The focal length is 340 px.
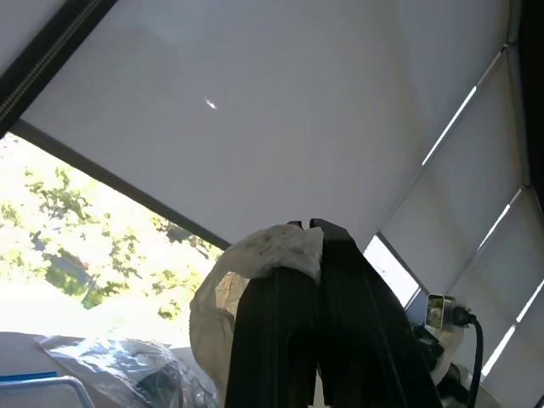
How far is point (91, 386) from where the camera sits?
493mm

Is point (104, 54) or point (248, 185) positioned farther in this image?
point (248, 185)

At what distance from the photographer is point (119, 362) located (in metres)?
0.565

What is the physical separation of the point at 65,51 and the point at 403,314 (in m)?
0.649

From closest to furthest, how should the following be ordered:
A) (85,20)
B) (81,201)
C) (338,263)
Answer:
(338,263) < (85,20) < (81,201)

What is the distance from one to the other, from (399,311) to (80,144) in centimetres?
72.7

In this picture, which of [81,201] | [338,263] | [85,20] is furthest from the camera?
[81,201]

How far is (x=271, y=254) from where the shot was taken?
2.90 inches

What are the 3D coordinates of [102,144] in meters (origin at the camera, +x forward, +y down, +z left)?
(0.678, -0.124, 0.342)

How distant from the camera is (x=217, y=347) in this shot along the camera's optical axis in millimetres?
93

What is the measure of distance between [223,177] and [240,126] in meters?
0.136

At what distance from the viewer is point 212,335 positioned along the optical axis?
0.095m

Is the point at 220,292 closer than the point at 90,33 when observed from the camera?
Yes

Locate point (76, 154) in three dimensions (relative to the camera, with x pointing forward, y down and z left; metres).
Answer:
(0.667, -0.103, 0.388)

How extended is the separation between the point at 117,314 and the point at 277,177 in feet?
1.766

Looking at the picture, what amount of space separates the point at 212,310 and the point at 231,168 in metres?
0.787

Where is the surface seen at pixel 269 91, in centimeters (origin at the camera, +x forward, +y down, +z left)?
(84.6, -28.9, 0.4)

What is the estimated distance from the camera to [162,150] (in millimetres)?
759

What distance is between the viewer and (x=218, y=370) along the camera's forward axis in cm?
9.1

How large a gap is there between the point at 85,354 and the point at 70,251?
1.102 ft

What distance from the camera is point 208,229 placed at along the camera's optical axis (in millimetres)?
896

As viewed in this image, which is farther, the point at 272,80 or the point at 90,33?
the point at 272,80

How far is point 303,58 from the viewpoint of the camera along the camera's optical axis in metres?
0.857
